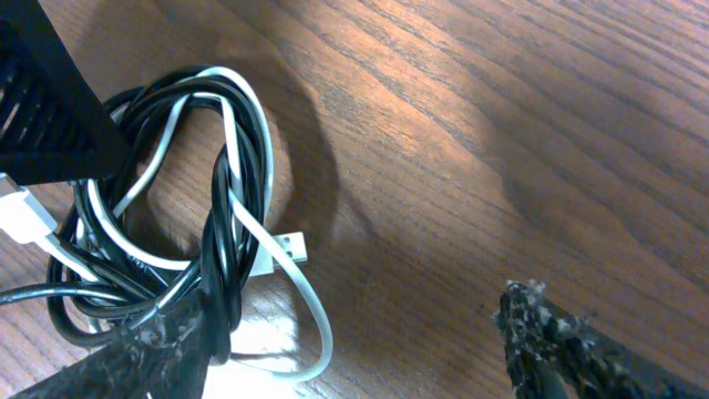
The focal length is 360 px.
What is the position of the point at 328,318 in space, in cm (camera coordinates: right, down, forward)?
(-0.8, 4.4, 13.1)

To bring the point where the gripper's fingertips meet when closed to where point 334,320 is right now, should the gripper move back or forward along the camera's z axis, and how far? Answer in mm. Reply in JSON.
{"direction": "forward", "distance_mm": 36}

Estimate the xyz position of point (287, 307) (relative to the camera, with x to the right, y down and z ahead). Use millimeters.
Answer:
(-24, 41, 133)

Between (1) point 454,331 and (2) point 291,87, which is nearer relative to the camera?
(1) point 454,331

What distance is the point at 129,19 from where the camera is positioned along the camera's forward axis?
0.536ft

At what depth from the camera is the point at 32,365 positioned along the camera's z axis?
0.447 ft

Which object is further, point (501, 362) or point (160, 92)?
point (160, 92)

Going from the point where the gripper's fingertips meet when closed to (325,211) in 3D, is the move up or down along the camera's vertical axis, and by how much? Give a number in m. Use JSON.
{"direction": "up", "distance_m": 0.030}

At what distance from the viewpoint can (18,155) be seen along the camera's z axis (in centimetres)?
9.8

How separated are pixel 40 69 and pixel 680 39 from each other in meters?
0.222

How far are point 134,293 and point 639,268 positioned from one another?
181 mm

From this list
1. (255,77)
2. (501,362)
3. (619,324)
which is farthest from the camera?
(255,77)

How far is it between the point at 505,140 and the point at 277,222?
0.309 ft

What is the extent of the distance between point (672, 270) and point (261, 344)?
0.489ft

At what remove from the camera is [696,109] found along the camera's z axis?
0.137 m

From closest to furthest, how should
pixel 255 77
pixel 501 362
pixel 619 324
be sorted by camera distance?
pixel 501 362
pixel 619 324
pixel 255 77

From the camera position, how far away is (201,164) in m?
0.147

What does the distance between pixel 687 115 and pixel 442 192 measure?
0.323ft

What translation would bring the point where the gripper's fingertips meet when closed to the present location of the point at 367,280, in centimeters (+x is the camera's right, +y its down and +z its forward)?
(0.6, -0.4, 3.8)

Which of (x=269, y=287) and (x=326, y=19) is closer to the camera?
(x=269, y=287)

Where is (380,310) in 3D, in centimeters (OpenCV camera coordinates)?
(1.1, 4.1, 13.0)

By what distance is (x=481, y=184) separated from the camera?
0.137 m

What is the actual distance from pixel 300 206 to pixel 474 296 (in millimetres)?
72

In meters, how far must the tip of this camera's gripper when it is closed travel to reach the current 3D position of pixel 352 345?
0.038

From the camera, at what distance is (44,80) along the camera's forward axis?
0.322 ft

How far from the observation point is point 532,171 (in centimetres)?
13.6

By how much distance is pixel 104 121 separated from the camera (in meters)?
0.119
